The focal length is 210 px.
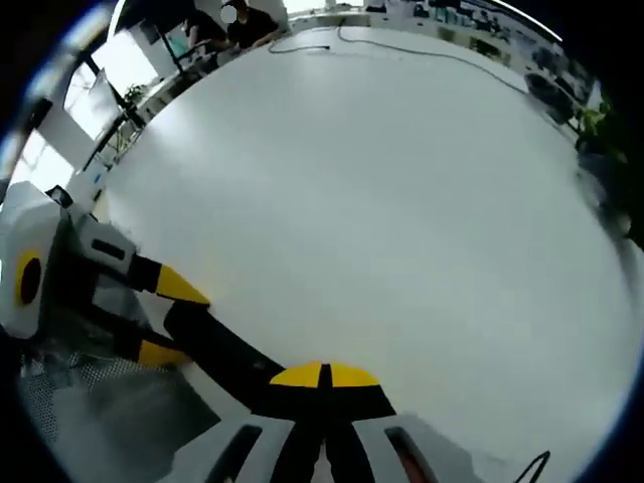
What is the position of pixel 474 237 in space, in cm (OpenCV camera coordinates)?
(11.6, -1.8, 13.3)

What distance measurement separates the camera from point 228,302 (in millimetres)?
149

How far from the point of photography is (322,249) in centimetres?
15.0

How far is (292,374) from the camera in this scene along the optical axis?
0.083 m

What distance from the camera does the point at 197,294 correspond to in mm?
139

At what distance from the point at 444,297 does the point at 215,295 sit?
0.553ft

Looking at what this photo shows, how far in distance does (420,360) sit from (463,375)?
0.118 ft

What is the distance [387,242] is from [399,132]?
129 mm

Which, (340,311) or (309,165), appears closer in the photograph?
(340,311)

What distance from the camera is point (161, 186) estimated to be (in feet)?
0.742

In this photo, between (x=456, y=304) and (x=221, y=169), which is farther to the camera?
(x=221, y=169)

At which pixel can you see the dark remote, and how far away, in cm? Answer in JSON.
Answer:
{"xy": [216, 352], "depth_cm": 13.2}

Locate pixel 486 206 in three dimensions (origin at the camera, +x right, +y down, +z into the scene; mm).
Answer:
(140, -47, 139)

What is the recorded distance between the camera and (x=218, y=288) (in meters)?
0.155

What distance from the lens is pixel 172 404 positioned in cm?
12.1

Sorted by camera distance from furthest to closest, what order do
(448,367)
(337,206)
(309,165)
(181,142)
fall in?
1. (181,142)
2. (309,165)
3. (337,206)
4. (448,367)

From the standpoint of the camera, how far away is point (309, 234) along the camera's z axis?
15.6 centimetres

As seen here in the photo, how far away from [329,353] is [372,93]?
30.6 centimetres
